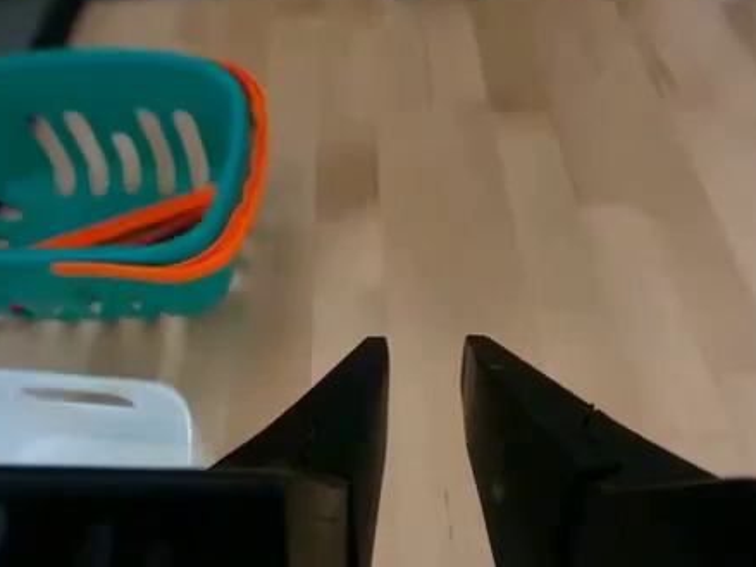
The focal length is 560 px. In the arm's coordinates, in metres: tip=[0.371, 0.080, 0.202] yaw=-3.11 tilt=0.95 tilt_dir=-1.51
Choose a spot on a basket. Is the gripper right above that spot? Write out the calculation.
Basket: at (42, 283)
Going straight down, the gripper lands at: (412, 533)
Offset right in the image ≈ -0.186 m
Offset up in the image ≈ 0.106 m
Image right, in the arm's axes = (cos(yaw), sin(yaw)) = (cos(-3.11), sin(-3.11)) = (-1.000, -0.032)
Image up, in the arm's axes = (-sin(yaw), cos(yaw)) = (0.032, -1.000)
Move = offset right * image right + offset up * image up = -0.186 * (-1.000, -0.032) + 0.106 * (0.032, -1.000) = (0.189, -0.100) m
New position = tip + move = (0.371, 0.080) + (0.189, -0.100) = (0.560, -0.020) m
Distance to move = sqrt(0.189^2 + (-0.100)^2) = 0.214 m
Lined up (within 0.02 m)? 0.214 >= 0.02, so no
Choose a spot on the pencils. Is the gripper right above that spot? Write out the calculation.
Pencils: at (143, 221)
Going straight down, the gripper lands at: (412, 533)
Offset right in the image ≈ -0.175 m
Offset up in the image ≈ 0.192 m
Image right, in the arm's axes = (cos(yaw), sin(yaw)) = (cos(-3.11), sin(-3.11)) = (-1.000, -0.032)
Image up, in the arm's axes = (-sin(yaw), cos(yaw)) = (0.032, -1.000)
Move = offset right * image right + offset up * image up = -0.175 * (-1.000, -0.032) + 0.192 * (0.032, -1.000) = (0.181, -0.186) m
New position = tip + move = (0.371, 0.080) + (0.181, -0.186) = (0.552, -0.106) m
Distance to move = sqrt(0.181^2 + (-0.186)^2) = 0.260 m
Lined up (within 0.02 m)? 0.260 >= 0.02, so no
